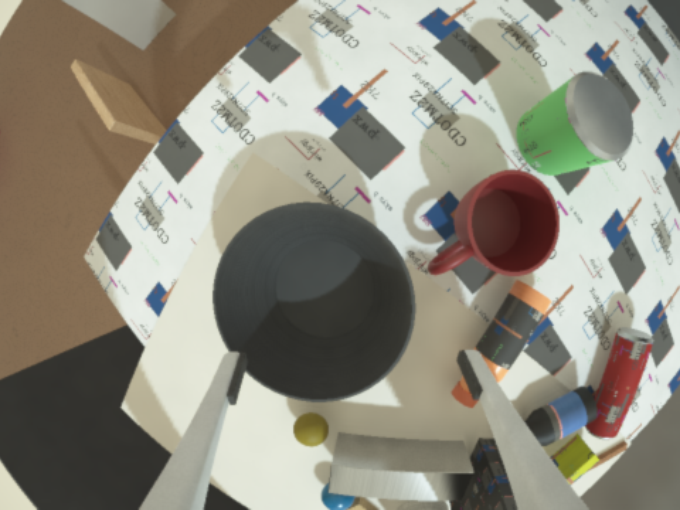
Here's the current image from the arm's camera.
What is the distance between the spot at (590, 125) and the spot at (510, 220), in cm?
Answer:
13.1
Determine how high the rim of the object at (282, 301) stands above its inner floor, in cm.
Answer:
7.4
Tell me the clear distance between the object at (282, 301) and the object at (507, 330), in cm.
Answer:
8.9
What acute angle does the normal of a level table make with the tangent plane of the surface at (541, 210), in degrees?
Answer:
3
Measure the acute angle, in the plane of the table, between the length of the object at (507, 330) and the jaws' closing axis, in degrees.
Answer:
62
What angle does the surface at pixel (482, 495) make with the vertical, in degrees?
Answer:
0
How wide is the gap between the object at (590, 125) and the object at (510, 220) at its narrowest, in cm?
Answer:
3.3
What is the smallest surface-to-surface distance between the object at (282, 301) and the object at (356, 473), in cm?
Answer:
9.4
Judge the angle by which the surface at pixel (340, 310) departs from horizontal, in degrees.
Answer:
0
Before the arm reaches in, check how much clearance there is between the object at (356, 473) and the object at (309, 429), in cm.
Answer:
1.2
